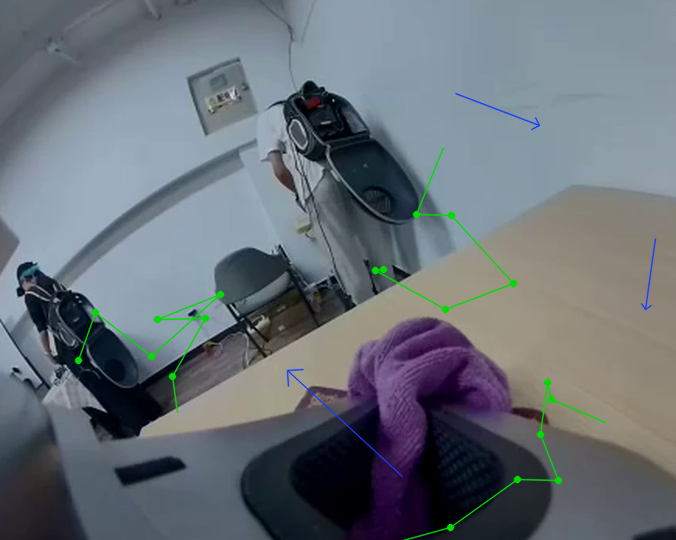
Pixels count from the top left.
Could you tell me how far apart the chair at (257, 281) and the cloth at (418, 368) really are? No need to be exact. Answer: Around 1.45 m
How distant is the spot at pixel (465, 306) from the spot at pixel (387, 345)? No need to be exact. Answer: Around 0.17 m
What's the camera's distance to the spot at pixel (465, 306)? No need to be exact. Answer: Around 0.23 m
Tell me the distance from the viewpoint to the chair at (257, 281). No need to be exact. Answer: Around 1.44 m
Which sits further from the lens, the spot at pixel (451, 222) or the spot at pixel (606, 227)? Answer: The spot at pixel (451, 222)
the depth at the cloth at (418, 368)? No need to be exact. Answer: Around 0.09 m
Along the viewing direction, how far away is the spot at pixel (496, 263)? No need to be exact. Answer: Around 0.27 m
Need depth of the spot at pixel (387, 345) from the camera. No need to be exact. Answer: Around 0.11 m
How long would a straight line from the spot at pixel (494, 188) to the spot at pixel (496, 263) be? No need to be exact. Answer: Around 0.60 m
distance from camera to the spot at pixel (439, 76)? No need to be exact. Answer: Around 0.67 m
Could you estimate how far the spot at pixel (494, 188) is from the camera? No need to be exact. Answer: Around 0.68 m
